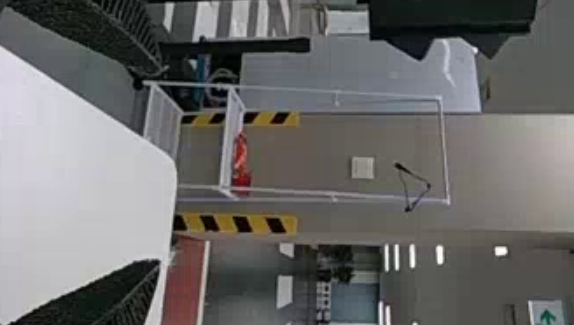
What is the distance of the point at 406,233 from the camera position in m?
2.032

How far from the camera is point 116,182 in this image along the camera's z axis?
41.6 cm

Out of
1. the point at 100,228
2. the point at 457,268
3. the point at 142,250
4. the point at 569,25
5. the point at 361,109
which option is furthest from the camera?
the point at 457,268

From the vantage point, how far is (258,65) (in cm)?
251.0

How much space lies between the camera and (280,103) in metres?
2.357

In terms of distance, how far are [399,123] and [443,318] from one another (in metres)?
4.881

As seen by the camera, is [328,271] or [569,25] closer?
[569,25]

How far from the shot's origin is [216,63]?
2.605 metres

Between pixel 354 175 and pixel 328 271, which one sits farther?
pixel 328 271

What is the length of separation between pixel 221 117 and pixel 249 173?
0.456 meters

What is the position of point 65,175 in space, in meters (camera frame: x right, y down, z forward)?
(-0.193, 0.012, 0.342)

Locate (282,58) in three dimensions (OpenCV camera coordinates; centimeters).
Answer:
(-2.6, -68.4, 250.4)

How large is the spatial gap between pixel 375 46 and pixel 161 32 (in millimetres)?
1313

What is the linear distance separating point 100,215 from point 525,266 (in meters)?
3.778

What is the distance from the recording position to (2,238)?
0.281 meters

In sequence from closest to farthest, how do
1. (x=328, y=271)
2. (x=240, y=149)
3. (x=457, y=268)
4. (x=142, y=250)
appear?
(x=142, y=250)
(x=240, y=149)
(x=457, y=268)
(x=328, y=271)

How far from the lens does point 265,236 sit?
2.330 meters

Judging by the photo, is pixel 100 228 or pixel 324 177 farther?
pixel 324 177

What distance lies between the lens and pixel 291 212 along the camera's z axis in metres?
2.128

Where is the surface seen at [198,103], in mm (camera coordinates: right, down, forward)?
(-555, -370, 2439)

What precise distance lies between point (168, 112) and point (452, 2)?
1558 mm

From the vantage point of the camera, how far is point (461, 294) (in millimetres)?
5034

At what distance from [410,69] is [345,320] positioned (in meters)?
10.303
